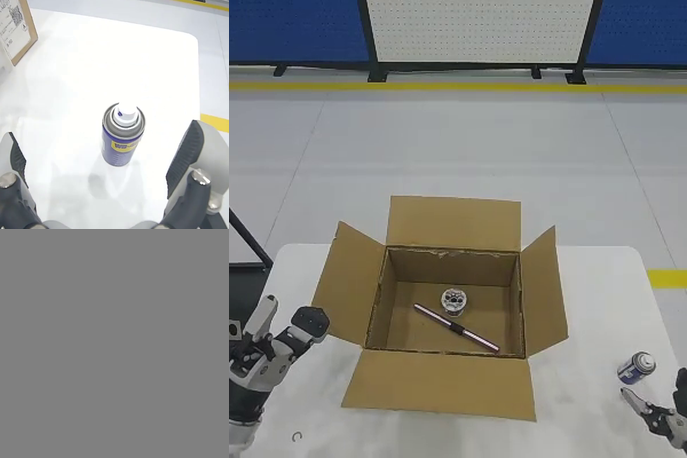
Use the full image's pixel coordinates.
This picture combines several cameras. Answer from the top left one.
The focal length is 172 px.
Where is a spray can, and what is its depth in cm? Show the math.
Pixel: (123, 137)
Endpoints: (102, 131), (140, 138)
Size in the image = sqrt((140 - 102)^2 + (138 - 131)^2) = 39 px
True size ≈ 4.0 cm
Distance from the camera = focal length * true size / size in the image = 172 * 4.0 / 39 = 17.6 cm
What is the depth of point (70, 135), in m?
0.266
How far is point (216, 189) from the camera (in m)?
0.078
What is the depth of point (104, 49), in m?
0.366
